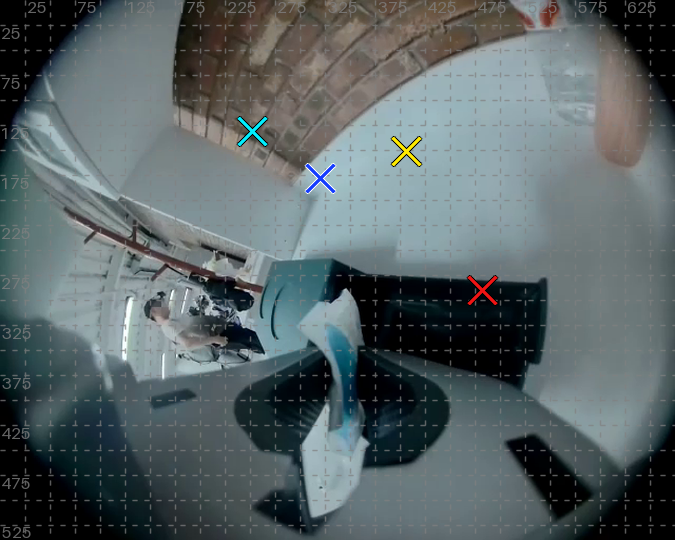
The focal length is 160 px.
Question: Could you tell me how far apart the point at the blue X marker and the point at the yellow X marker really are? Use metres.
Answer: 0.255

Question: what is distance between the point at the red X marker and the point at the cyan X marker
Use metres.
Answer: 0.593

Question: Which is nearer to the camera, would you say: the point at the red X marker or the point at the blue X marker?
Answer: point at the red X marker

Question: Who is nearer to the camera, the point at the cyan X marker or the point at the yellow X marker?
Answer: point at the yellow X marker

